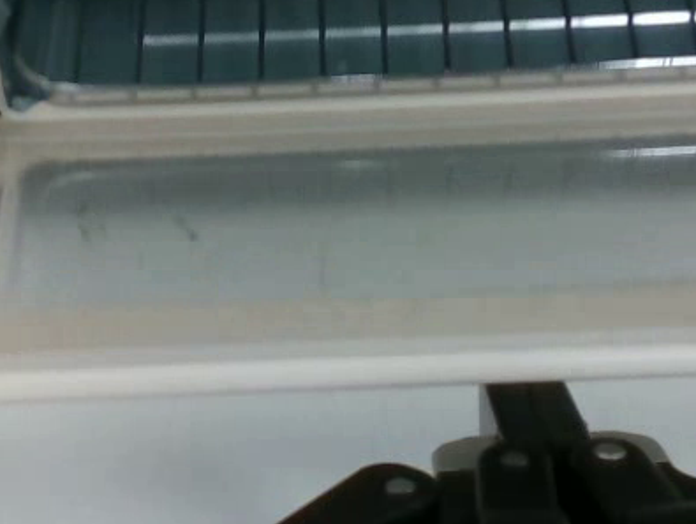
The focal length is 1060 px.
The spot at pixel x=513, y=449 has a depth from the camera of 15.0 centimetres.
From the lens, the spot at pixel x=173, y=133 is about 39.2 centimetres away.
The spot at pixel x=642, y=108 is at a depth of 39.3 centimetres.
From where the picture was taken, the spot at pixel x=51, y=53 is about 42.4 centimetres away.
